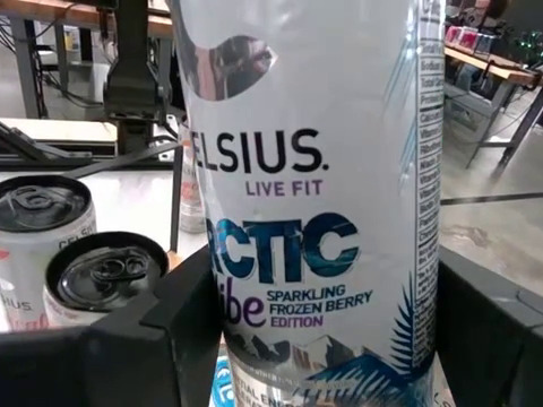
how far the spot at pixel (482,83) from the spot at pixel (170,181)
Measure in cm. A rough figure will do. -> ~328 cm
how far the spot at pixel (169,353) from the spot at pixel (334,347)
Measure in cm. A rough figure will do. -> ~3 cm
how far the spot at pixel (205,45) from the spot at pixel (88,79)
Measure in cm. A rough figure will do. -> ~295 cm
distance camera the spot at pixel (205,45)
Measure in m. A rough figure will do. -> ~0.06 m
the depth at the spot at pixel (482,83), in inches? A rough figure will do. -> ~120 in
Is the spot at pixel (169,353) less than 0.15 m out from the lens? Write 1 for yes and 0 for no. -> 1
